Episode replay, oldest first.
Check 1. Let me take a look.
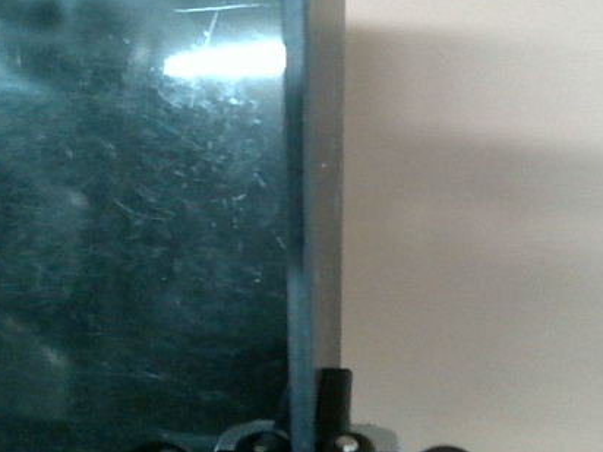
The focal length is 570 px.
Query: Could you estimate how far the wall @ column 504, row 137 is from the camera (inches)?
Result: 11
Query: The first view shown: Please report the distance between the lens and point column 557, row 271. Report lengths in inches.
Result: 11
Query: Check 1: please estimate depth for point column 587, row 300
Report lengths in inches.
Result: 11
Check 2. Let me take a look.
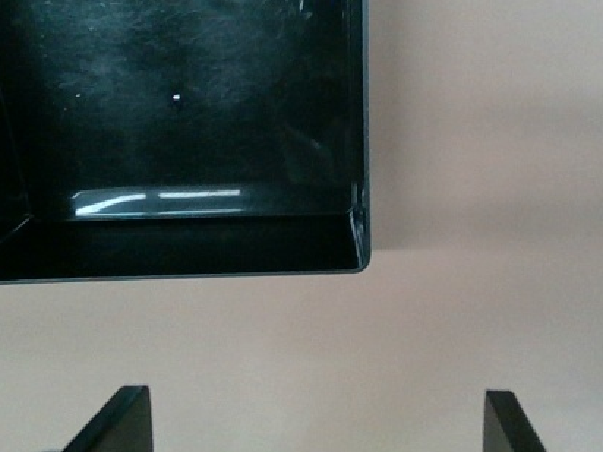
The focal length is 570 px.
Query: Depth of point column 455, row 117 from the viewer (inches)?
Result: 19
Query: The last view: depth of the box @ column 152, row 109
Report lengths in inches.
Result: 19
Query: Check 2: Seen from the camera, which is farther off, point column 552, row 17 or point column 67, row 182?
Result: point column 67, row 182
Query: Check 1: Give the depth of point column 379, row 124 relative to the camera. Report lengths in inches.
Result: 11
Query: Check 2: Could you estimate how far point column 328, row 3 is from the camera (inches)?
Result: 18
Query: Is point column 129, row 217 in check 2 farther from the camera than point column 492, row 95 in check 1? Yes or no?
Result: Yes
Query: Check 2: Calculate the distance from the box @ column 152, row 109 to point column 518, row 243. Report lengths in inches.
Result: 14
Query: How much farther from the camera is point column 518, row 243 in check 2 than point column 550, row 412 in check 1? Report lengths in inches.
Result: 8
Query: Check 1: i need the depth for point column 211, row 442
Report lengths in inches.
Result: 10
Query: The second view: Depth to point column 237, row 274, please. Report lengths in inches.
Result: 18
